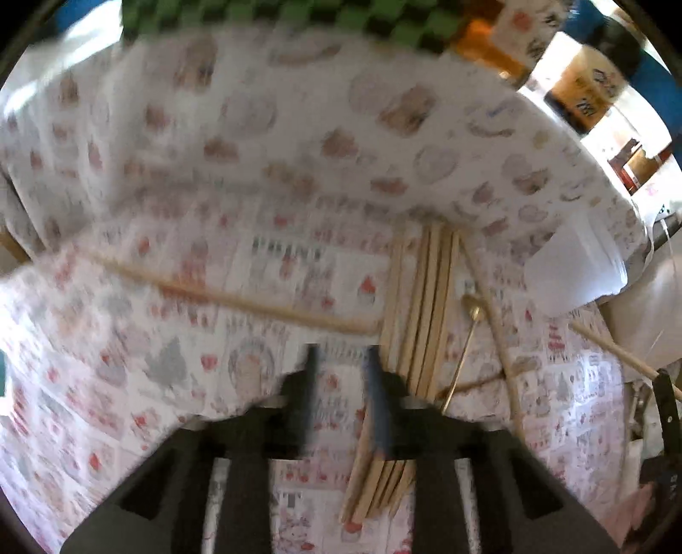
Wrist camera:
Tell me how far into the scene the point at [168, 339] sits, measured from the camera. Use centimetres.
It's 13.9 centimetres away.
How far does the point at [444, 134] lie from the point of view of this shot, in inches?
I'd estimate 5.8 inches.
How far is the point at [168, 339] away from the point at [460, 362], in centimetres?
roughly 20.4 centimetres
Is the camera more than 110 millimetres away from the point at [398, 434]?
no
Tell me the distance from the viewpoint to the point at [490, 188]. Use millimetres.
It's about 186 millimetres away.
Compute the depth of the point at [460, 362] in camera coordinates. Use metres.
Maybe 0.175 metres.
